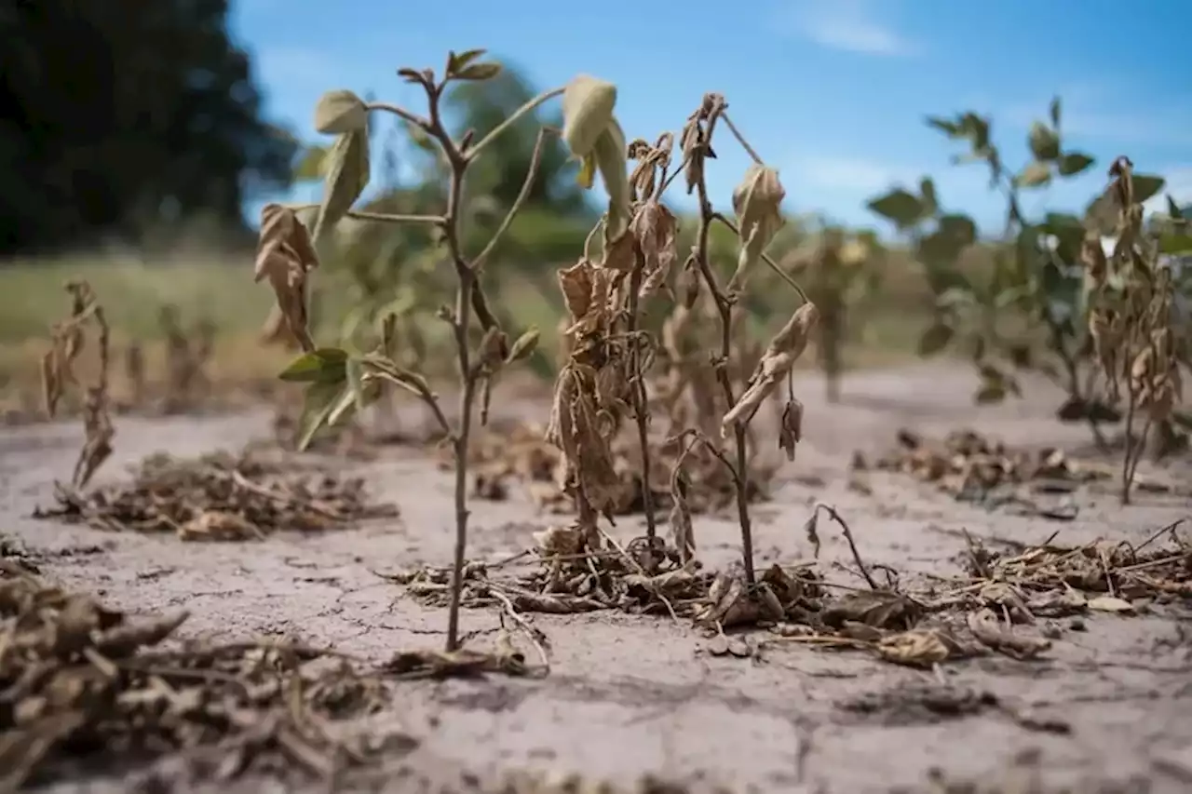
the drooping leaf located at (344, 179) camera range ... 86 cm.
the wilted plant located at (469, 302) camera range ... 90 cm.
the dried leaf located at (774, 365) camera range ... 91 cm.
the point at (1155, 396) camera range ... 119 cm.
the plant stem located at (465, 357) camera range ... 87 cm.
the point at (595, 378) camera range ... 98 cm.
